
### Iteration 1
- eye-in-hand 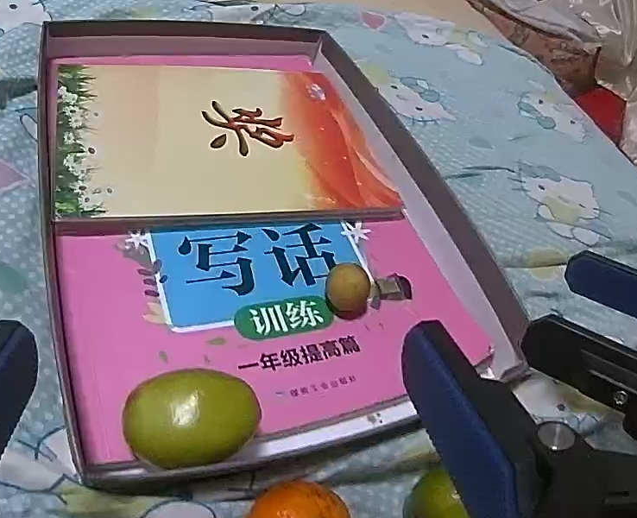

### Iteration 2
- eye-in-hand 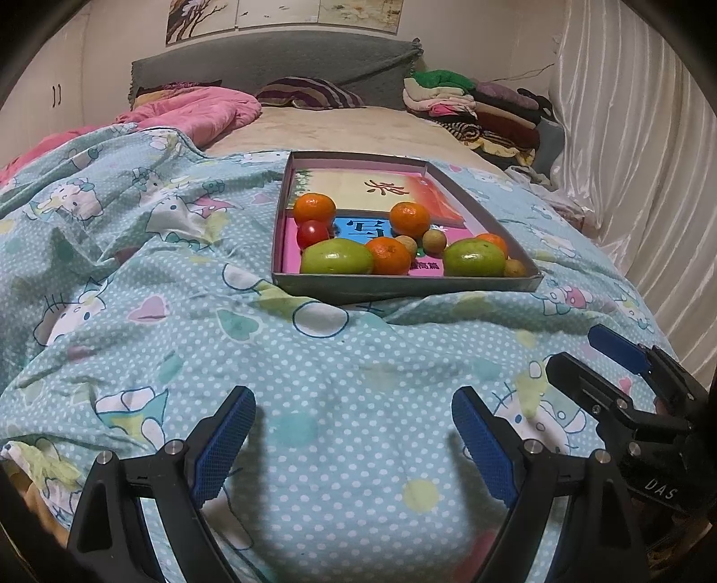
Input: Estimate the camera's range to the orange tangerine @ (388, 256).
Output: 7.6 inches
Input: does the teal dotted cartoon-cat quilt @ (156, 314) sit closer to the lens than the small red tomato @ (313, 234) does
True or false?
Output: True
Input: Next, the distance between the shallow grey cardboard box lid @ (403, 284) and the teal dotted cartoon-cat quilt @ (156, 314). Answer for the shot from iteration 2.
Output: 6.9 inches
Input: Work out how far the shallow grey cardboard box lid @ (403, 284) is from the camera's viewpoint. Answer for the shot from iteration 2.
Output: 7.0 inches
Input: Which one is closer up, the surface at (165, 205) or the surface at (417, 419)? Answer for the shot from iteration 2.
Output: The surface at (417, 419)
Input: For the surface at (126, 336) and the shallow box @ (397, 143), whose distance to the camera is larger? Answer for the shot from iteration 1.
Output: The shallow box @ (397, 143)
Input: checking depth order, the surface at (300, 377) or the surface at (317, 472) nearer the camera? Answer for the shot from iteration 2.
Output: The surface at (317, 472)
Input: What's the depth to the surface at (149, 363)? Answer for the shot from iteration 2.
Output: 5.4 inches
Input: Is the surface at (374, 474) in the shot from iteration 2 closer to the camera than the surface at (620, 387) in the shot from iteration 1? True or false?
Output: True
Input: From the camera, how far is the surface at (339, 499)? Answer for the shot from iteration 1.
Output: 7.7 inches
